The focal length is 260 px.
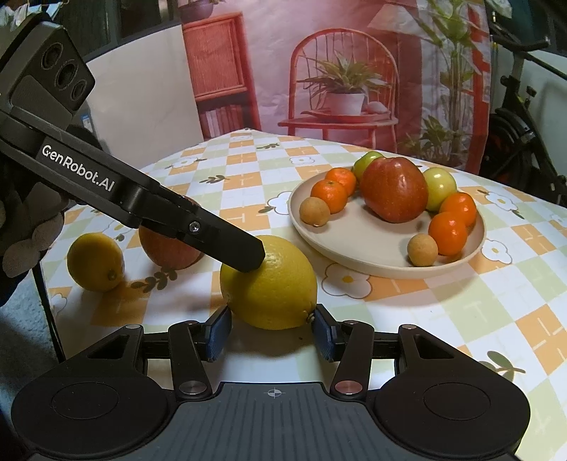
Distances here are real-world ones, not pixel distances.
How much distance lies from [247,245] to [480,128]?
1.277 meters

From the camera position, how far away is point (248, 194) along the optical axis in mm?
335

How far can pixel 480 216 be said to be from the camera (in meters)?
0.193

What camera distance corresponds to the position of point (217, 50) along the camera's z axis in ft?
2.248

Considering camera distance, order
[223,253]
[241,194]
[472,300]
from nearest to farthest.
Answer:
[223,253]
[472,300]
[241,194]

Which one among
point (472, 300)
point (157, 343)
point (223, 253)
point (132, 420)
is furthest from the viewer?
point (472, 300)

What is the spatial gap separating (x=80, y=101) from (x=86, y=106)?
129.4 cm

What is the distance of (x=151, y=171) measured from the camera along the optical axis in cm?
48.6

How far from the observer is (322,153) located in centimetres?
43.9

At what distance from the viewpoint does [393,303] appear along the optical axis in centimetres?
17.0

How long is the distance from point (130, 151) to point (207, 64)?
68.2 centimetres

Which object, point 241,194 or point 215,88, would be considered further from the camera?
point 215,88

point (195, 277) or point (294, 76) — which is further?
point (294, 76)

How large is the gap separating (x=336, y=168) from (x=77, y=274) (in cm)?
28.5

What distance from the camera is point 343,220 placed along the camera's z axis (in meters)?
0.253

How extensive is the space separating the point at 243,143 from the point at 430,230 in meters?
0.460

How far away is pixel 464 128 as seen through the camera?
0.829m

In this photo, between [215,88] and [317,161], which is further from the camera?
[215,88]

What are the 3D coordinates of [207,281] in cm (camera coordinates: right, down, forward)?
(-5.3, 2.8, 21.3)

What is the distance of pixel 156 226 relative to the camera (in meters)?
0.102

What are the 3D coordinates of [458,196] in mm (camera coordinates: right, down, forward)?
(178, -49, 203)

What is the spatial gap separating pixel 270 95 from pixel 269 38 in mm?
212

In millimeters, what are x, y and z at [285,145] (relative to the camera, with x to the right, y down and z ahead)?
(28, -206, 503)
